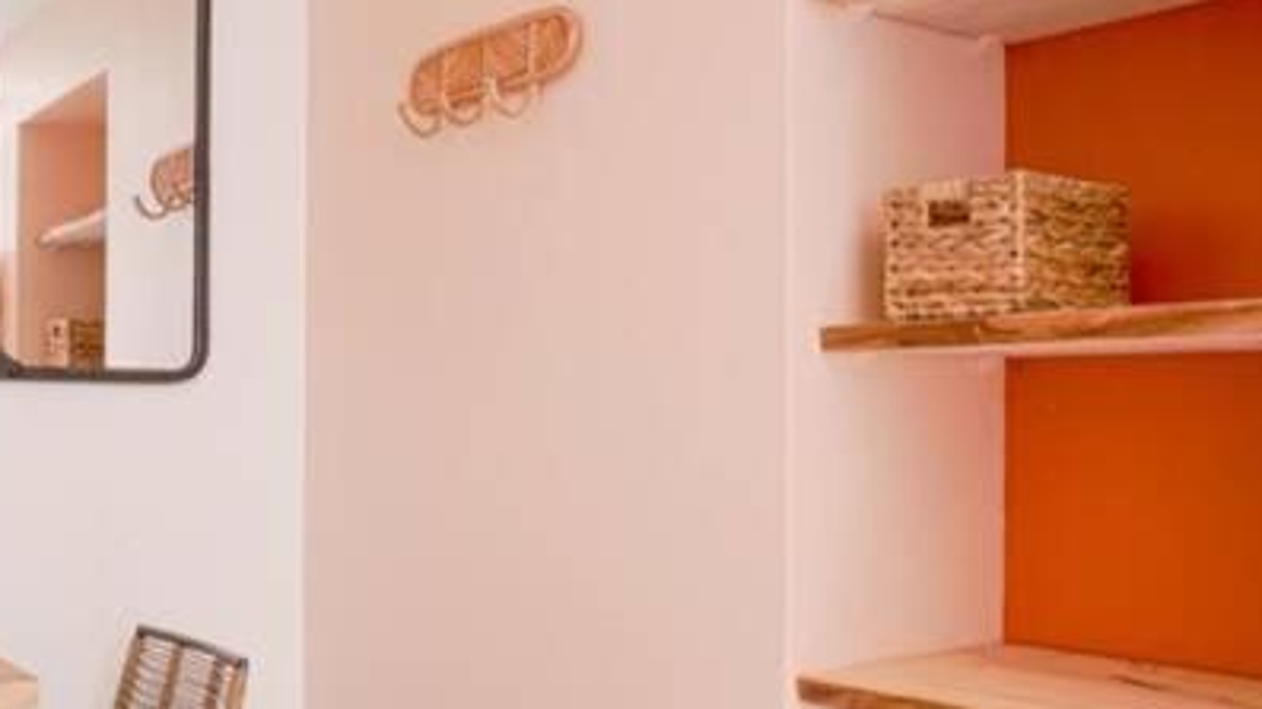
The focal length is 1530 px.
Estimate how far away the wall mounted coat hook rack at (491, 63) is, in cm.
224.4
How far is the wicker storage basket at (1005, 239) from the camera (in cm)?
167.9
